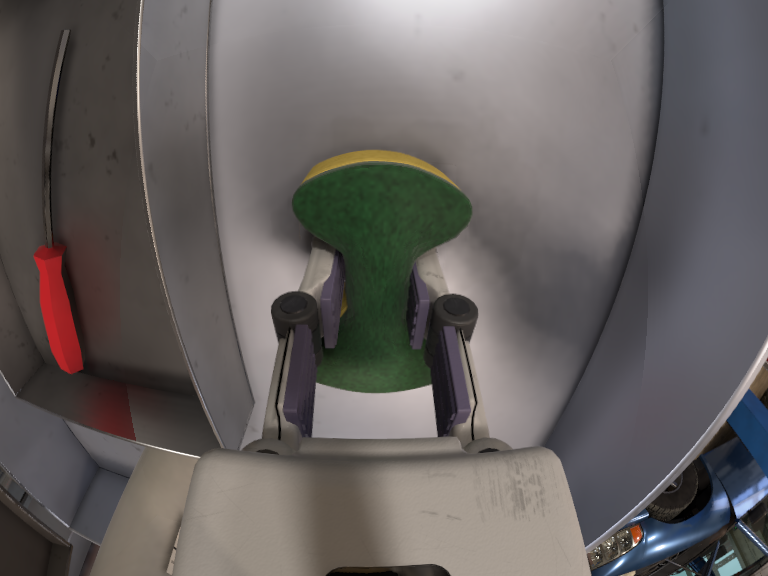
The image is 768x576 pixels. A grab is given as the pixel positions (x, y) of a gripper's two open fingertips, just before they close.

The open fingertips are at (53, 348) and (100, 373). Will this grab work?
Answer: No

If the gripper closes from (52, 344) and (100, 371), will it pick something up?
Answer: No

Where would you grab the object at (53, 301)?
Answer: [[38, 244], [79, 261]]

